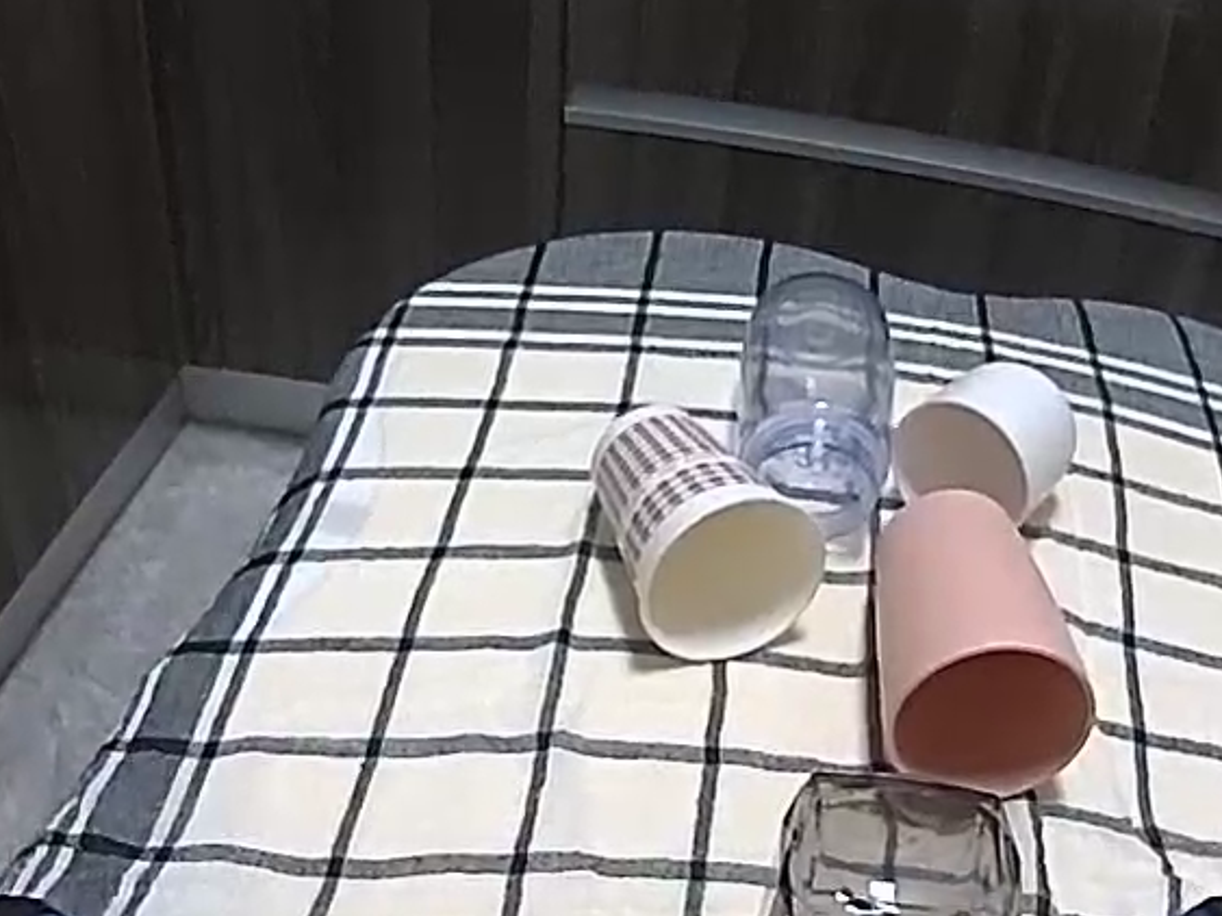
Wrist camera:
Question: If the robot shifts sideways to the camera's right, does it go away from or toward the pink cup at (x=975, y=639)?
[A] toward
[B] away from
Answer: [A]

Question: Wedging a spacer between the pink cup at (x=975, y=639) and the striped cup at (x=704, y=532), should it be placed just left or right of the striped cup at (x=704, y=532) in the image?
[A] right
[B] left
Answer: [A]

